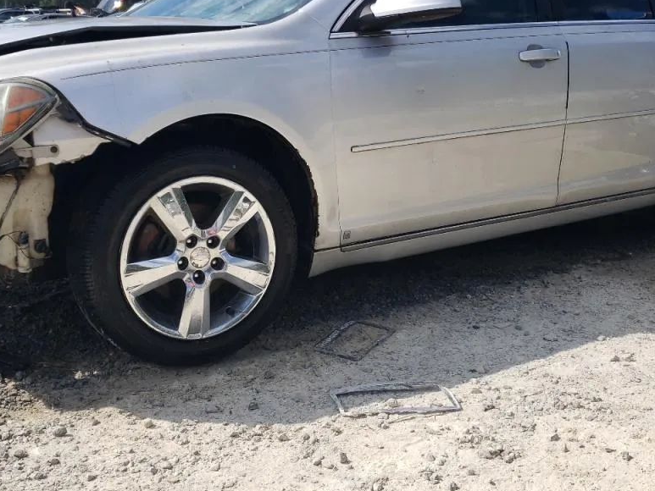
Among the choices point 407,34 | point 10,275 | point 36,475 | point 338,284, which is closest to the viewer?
point 36,475

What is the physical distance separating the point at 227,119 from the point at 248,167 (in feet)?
0.65

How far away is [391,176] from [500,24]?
941 mm

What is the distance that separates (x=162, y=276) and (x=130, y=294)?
0.13 m

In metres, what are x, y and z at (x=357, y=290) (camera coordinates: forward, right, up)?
(4.00, 0.14, -0.21)

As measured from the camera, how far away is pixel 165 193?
9.46ft

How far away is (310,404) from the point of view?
2891 millimetres

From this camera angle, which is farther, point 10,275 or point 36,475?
point 10,275

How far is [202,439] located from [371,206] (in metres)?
1.20

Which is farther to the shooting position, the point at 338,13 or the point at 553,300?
the point at 553,300

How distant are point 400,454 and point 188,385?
85cm

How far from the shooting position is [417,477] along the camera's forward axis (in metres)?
2.44

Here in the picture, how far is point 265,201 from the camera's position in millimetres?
3075

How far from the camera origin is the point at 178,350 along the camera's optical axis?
302cm

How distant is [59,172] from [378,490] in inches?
59.5

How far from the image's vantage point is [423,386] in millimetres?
3018

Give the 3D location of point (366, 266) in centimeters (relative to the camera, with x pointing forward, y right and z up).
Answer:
(434, 20, -11)

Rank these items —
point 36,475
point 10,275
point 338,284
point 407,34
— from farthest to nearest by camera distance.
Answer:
point 338,284, point 407,34, point 10,275, point 36,475

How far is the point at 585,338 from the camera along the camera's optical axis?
3466mm

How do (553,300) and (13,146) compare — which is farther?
(553,300)

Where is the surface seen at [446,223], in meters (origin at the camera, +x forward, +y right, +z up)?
(3.64, 0.52, 0.10)

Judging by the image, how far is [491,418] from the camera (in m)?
2.78

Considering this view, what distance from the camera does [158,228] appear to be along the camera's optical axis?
2966mm
